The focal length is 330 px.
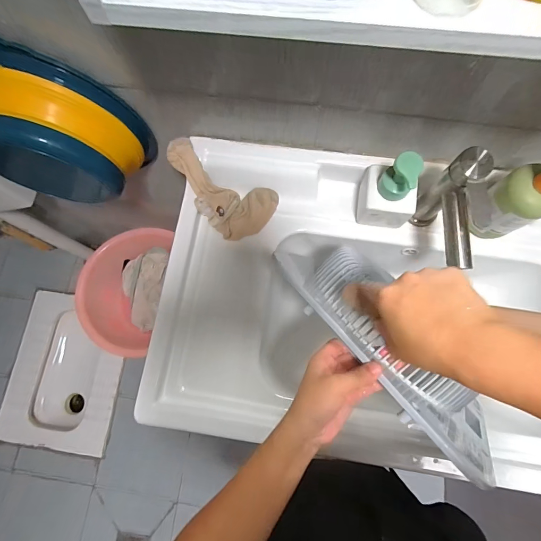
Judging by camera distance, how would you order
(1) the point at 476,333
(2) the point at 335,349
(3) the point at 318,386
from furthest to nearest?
(2) the point at 335,349 → (3) the point at 318,386 → (1) the point at 476,333

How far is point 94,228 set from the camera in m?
1.357

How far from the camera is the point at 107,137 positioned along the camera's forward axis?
1.815 feet

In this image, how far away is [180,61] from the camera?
0.438 meters

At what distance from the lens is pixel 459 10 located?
0.751 ft

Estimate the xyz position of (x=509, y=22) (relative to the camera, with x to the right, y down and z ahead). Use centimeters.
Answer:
(16.3, -16.9, 22.6)

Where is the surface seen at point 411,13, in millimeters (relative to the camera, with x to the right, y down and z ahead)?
(97, -178, 229)

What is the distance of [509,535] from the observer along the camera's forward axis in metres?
0.782

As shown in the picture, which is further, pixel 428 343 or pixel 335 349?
pixel 335 349

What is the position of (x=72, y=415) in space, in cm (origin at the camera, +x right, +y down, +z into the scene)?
(-81.5, 59.7, 136.2)

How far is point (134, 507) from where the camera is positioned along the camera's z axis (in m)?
1.204

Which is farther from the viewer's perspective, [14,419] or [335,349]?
[14,419]

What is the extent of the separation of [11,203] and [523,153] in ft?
3.364

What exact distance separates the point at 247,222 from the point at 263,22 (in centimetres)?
33.7

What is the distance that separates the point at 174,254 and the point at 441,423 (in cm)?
42.8

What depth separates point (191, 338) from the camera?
526mm

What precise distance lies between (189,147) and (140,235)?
1.867ft

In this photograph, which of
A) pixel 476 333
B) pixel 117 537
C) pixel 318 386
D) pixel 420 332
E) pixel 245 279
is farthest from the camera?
pixel 117 537

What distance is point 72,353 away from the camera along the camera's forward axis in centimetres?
136.0

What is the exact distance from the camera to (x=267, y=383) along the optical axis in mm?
519

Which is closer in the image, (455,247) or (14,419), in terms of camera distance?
(455,247)

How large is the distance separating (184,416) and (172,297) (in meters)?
0.179

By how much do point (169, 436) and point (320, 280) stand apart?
1148mm
